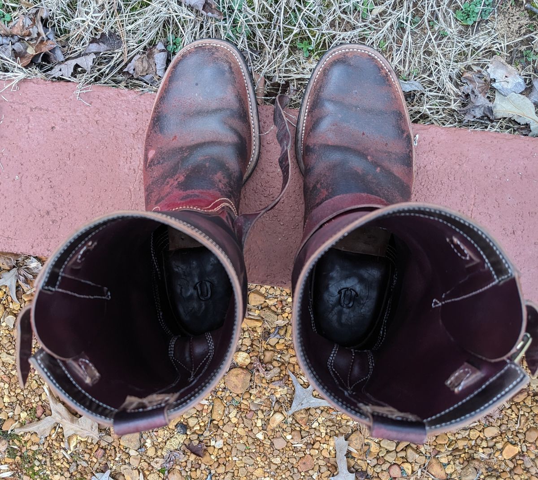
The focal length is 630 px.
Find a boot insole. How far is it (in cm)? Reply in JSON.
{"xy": [350, 296], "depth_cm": 53.2}
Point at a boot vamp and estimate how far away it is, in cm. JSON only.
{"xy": [199, 130], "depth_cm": 56.7}
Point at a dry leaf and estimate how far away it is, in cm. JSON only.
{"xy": [64, 421], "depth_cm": 65.1}
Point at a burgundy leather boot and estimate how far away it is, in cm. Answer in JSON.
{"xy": [158, 259], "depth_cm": 53.0}
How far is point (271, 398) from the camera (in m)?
0.650
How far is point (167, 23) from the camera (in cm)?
62.7
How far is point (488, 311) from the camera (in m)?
0.429
